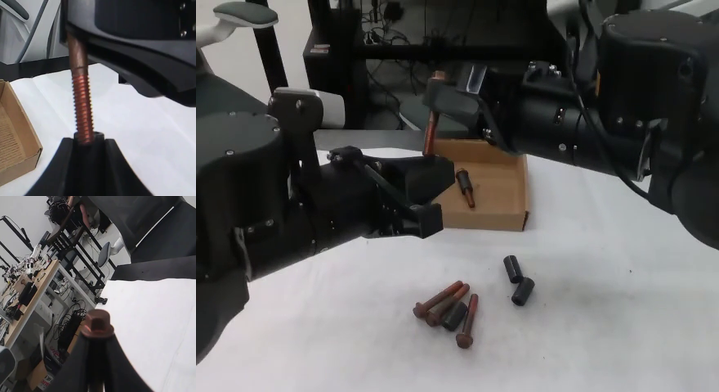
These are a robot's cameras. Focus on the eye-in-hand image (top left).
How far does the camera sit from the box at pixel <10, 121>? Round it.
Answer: Approximately 41 cm.
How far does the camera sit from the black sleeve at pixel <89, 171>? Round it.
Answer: Approximately 10 cm.
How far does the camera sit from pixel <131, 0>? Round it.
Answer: Approximately 11 cm.
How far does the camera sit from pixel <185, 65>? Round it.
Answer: Approximately 11 cm.
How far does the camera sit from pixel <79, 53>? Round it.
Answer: Approximately 11 cm.
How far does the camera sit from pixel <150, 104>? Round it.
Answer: Approximately 65 cm.
